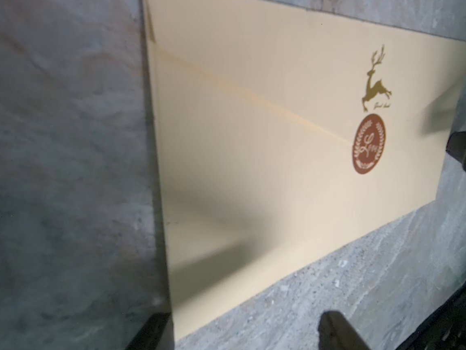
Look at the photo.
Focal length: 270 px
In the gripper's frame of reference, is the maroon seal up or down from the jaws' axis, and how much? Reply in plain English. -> The gripper's vertical error to the maroon seal, expressed in its own frame, is 0.035 m up.
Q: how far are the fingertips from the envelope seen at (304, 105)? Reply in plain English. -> Straight-line range from the fingertips to the envelope: 0.080 m.
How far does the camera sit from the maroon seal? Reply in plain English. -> As far as I can tell, the maroon seal is 0.147 m from the camera.
